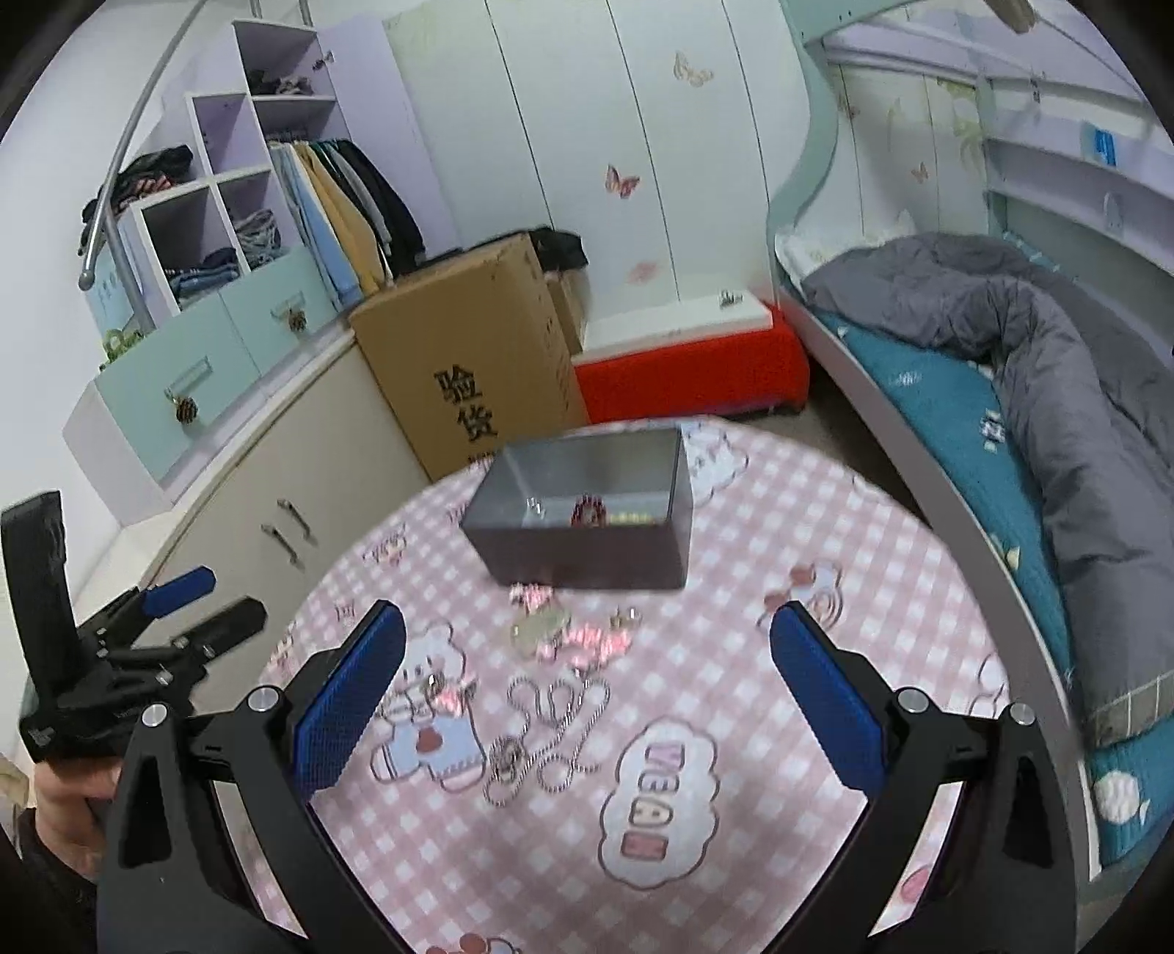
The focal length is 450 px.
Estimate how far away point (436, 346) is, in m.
1.01
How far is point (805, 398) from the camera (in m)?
1.44
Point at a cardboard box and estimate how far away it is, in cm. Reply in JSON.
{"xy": [564, 286], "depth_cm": 135.3}
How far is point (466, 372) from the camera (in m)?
1.05
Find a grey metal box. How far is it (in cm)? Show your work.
Pixel: (637, 472)
Edges: (576, 436), (576, 588)
Span in the image = 588 - 436 = 152 px
Physical span ≈ 11.2 cm
Depth = focal length * physical span / span in the image = 450 * 11.2 / 152 = 33.2 cm
